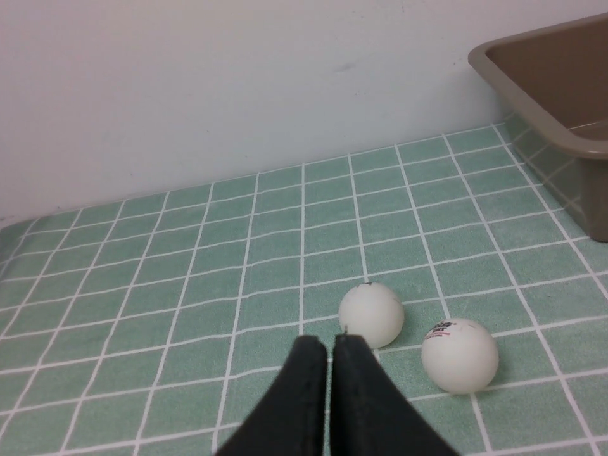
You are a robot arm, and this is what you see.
* **3D distance between the point at (110, 172) and the point at (187, 99):** 4.2 inches
* **distance from the point at (596, 161) to the point at (439, 360):** 6.1 inches
* **distance camera to the point at (187, 99):** 20.5 inches
